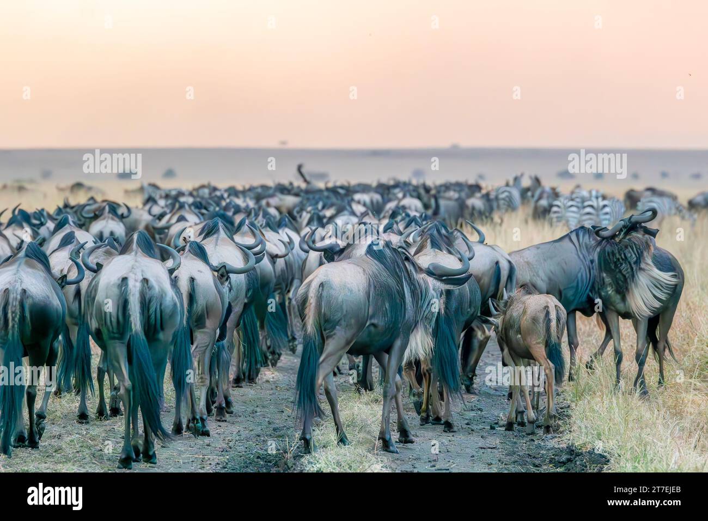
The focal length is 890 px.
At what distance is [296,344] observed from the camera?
11602mm

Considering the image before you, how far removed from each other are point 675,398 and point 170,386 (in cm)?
478

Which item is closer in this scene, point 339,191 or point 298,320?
point 298,320

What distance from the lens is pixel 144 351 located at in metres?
5.93

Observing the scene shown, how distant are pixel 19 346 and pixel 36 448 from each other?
0.93m

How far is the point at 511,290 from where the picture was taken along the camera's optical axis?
340 inches

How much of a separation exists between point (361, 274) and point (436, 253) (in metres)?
1.60

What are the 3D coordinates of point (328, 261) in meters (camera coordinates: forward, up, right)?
(8.18, -0.01, -0.23)

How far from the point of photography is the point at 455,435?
731 cm

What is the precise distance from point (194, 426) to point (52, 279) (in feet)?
5.28

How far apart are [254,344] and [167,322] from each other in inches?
112

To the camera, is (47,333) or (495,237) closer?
(47,333)

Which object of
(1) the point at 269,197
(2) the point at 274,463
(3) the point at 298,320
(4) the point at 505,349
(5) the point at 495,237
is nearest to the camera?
(2) the point at 274,463

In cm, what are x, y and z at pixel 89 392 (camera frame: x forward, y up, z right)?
(859, -128, -256)

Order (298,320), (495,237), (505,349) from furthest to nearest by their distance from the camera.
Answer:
1. (495,237)
2. (298,320)
3. (505,349)

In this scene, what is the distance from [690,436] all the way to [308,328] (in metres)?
3.16

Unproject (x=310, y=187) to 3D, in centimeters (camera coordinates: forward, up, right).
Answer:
(2761, 228, -135)

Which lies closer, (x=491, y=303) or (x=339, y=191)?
(x=491, y=303)

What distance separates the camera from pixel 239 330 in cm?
885

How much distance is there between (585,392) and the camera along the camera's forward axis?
814 cm

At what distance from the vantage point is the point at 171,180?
2859 inches

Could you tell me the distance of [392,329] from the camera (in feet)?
21.8
